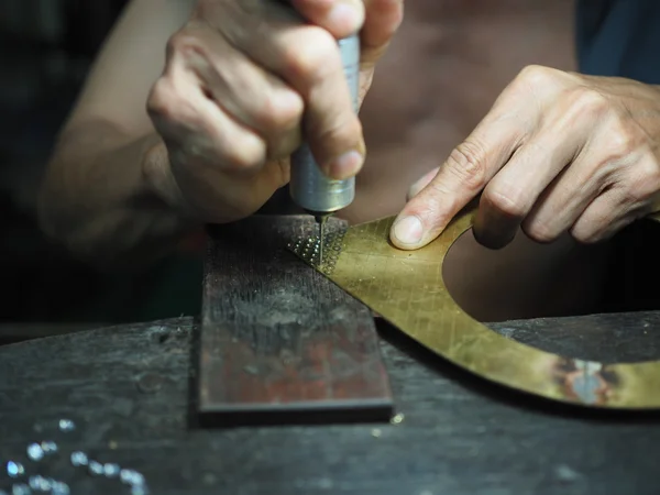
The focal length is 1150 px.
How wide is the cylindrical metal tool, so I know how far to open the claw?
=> 2.6 cm
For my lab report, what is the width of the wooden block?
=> 7.2 cm
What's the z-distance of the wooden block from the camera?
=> 47.9 cm
